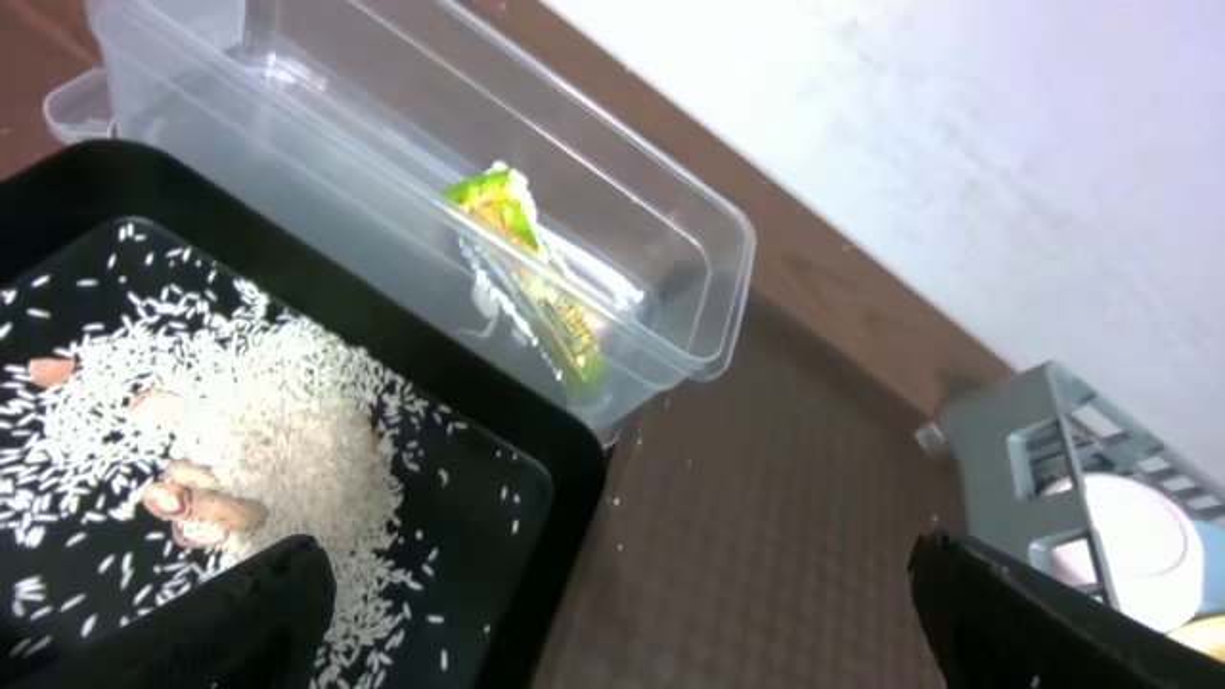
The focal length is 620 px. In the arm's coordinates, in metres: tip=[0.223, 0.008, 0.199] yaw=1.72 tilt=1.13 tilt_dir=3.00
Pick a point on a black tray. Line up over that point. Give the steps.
Black tray: at (111, 182)
Going straight down, the gripper lands at: (340, 681)
Error right in the image ≈ -0.147 m
Error up in the image ≈ 0.187 m
Image right, in the arm's axes = (cos(yaw), sin(yaw)) = (cos(1.72), sin(1.72)) = (-0.149, 0.989)
Image up, in the arm's axes = (-sin(yaw), cos(yaw)) = (-0.989, -0.149)
Move = error right × image right + error up × image up = -0.147 × (-0.149, 0.989) + 0.187 × (-0.989, -0.149) = (-0.163, -0.173) m
New position = tip + move = (0.223, 0.008) + (-0.163, -0.173) = (0.060, -0.165) m
Distance to move = √((-0.163)² + (-0.173)²) = 0.238 m
Lined up already (within 0.02 m)? 0.238 ≥ 0.02, so no
